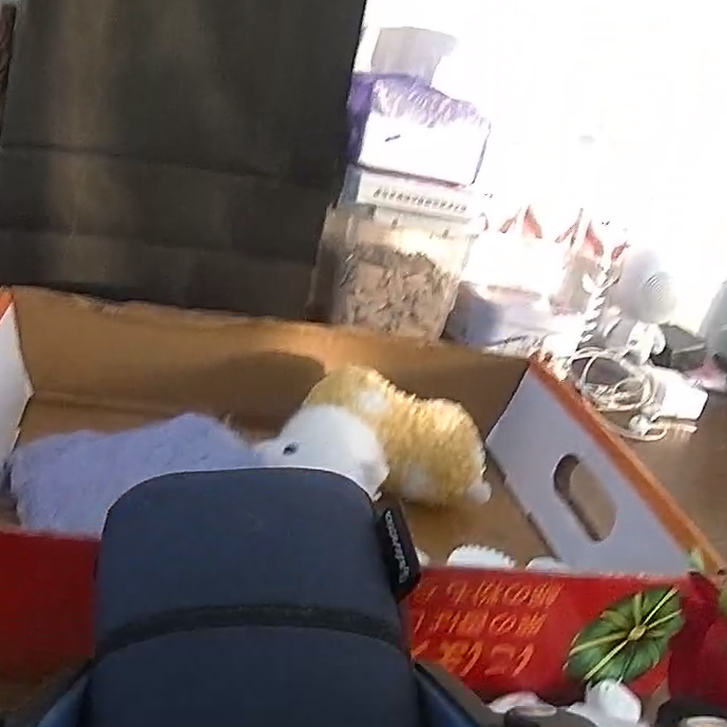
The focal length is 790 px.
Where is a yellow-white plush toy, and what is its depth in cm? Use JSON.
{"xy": [434, 451], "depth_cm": 40.6}
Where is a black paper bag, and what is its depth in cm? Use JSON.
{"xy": [170, 141], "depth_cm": 54.7}
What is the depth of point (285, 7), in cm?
50.1
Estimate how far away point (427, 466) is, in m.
0.408
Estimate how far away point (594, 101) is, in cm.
65.5
